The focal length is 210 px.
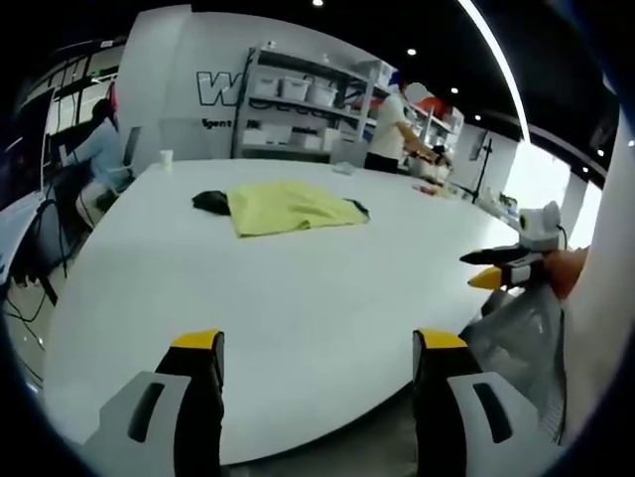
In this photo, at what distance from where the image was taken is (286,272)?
1.106ft

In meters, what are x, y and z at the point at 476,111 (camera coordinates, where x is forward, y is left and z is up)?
(3.587, -4.005, 3.256)

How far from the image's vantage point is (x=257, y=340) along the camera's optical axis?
219mm

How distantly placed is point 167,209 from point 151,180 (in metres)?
0.33

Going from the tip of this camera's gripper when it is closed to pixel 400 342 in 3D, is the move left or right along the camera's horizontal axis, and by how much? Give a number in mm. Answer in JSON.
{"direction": "right", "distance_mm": 111}

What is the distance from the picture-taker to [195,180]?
2.100 feet

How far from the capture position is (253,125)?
7.693 ft

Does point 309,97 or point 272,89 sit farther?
point 309,97

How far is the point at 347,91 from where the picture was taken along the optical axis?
267.5cm

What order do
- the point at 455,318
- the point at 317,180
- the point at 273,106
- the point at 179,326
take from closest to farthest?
the point at 179,326
the point at 455,318
the point at 317,180
the point at 273,106

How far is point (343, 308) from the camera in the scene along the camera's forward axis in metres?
0.29

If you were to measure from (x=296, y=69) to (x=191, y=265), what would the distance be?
2.88 m

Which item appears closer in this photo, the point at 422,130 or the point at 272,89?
the point at 272,89

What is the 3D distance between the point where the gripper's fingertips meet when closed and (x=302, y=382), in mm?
120

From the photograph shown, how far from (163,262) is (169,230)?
114 mm

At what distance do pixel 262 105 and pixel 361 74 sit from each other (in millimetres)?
1554

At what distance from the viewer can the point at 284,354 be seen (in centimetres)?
21.1

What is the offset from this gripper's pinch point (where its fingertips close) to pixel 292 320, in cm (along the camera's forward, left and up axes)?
(13.3, 3.6, -5.6)

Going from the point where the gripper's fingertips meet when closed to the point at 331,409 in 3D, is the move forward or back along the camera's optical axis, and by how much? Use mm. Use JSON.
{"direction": "forward", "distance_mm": 37}

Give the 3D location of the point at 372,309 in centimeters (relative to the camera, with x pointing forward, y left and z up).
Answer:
(30.1, -7.7, -10.8)

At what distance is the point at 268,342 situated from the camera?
221 millimetres

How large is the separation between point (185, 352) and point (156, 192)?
66.2cm

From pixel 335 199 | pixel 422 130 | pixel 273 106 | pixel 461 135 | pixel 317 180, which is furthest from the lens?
pixel 461 135

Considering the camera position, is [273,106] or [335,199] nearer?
[335,199]

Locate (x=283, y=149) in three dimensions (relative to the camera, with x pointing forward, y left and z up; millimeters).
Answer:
(2202, 431, 993)

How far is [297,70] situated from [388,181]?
7.176 feet

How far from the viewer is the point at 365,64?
2.32 m
